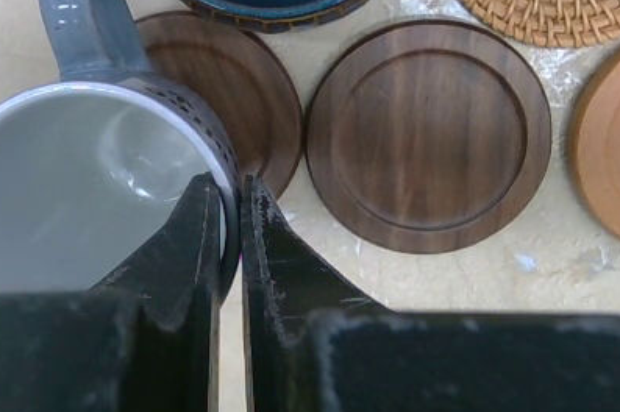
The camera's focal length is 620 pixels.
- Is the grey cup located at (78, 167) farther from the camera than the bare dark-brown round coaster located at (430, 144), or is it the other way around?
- the bare dark-brown round coaster
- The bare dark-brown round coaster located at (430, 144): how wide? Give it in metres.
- 0.087 m
